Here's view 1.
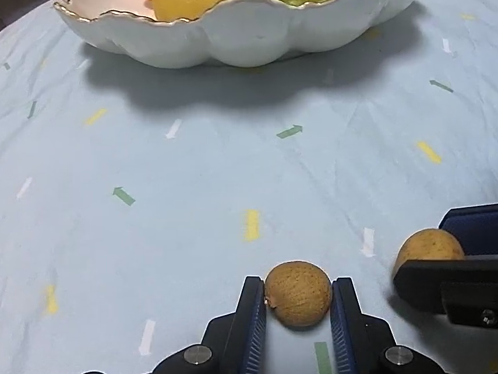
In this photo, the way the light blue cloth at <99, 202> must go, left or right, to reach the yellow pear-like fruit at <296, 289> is right.
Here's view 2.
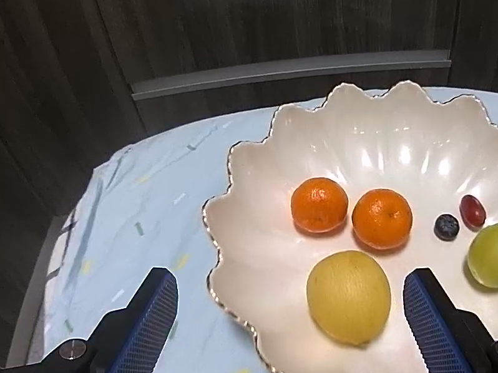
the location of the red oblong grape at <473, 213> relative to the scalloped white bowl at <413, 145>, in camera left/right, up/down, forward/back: 0.038 m to the right, 0.058 m down and 0.048 m back
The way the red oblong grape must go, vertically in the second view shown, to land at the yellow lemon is down.
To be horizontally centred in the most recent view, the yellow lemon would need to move left.
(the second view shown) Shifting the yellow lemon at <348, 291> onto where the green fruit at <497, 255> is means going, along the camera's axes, 0.108 m to the right, 0.015 m up and 0.011 m forward.
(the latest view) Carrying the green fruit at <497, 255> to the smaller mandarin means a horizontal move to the left in the frame.
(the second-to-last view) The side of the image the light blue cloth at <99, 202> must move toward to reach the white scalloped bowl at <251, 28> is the right.
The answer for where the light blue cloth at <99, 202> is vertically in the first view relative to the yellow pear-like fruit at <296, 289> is up.
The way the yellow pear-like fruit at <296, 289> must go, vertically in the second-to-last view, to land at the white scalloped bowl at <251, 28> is up.
